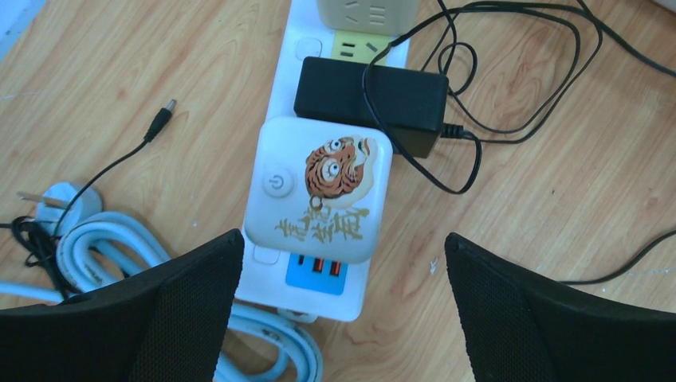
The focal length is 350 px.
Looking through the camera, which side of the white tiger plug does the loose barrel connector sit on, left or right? Left
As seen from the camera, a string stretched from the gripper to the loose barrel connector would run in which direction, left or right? Left
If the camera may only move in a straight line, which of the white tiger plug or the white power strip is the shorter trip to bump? The white tiger plug
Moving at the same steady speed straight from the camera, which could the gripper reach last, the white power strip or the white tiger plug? The white power strip
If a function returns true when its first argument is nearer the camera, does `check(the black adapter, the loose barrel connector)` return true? Yes
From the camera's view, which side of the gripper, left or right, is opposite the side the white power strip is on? Right
